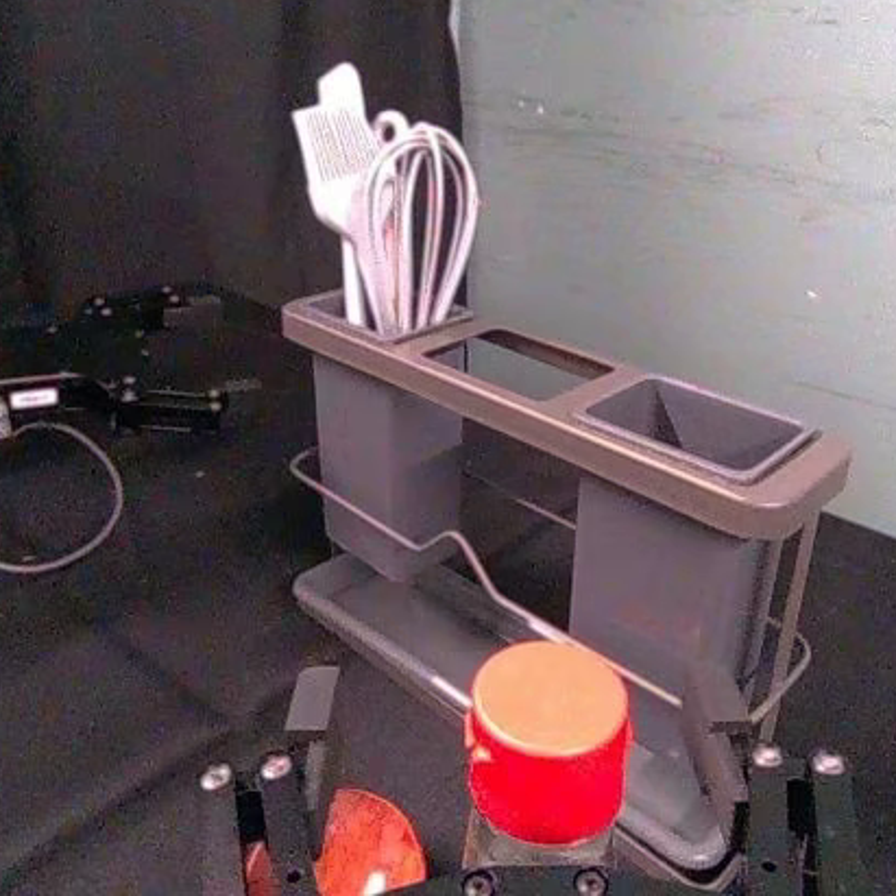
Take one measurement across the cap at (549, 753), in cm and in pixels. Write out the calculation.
True span ≈ 3.5 cm
Endpoints: (549, 642), (549, 846)
Apparent span = 846 - 642 = 204 px
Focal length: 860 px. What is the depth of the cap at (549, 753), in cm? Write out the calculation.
Distance = focal length × true span / apparent span = 860 × 3.5 / 204 = 14.8 cm
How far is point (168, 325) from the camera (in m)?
0.50
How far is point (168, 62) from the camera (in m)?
0.85
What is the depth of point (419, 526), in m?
0.40
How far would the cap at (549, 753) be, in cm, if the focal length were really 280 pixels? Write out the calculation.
Distance = focal length × true span / apparent span = 280 × 3.5 / 204 = 4.8 cm
